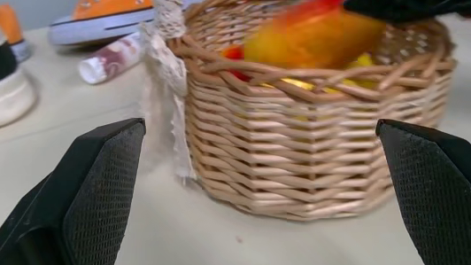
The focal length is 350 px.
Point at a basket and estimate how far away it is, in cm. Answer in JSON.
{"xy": [288, 149], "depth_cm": 18.9}
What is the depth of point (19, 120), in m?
0.344
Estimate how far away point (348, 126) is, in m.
0.181
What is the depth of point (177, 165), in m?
0.230
